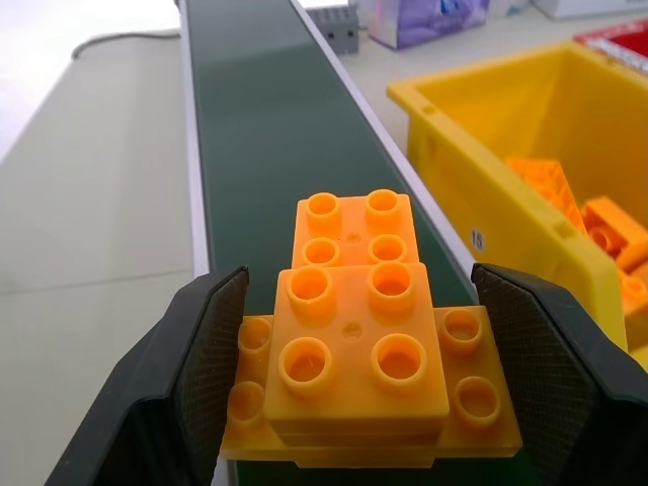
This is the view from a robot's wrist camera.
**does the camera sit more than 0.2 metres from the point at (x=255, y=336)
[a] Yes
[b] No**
b

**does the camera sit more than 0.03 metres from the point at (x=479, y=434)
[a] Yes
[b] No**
a

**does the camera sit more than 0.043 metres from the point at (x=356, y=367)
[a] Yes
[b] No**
a

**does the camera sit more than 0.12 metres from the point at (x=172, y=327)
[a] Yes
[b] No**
b

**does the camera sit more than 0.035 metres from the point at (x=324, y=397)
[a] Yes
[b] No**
a

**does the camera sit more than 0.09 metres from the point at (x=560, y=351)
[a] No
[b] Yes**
a

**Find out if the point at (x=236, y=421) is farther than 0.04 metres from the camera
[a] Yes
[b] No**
a

